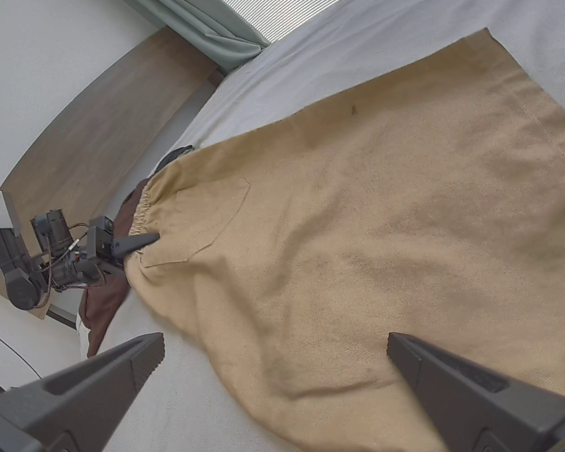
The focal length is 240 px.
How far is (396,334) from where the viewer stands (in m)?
0.094

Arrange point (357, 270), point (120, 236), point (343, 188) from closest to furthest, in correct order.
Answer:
1. point (357, 270)
2. point (343, 188)
3. point (120, 236)

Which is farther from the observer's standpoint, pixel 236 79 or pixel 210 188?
pixel 236 79

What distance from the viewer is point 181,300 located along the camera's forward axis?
0.210 metres

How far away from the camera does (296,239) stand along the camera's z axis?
16.3 cm

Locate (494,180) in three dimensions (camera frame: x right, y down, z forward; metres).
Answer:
(0.113, -0.023, 0.103)

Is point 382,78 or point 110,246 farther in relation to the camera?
point 110,246

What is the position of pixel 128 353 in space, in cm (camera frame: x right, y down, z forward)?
(-5.1, 4.4, 6.7)

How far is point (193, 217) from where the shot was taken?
281mm

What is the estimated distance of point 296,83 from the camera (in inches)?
15.37

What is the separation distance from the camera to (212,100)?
98.1cm

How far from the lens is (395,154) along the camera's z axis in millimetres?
158

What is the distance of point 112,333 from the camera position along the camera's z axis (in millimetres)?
344

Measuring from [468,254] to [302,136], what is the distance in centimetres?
17.8

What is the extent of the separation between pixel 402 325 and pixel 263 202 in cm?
15.1

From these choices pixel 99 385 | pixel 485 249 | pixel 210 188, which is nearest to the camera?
pixel 99 385

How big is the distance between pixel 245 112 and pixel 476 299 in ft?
1.705

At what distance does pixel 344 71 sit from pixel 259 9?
3.518 feet

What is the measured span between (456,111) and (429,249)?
10.7 centimetres

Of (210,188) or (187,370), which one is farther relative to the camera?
(210,188)

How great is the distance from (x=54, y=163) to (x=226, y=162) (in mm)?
913

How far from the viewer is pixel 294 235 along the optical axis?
16.4 cm

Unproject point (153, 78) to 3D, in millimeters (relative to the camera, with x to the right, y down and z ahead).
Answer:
(-631, -720, 967)
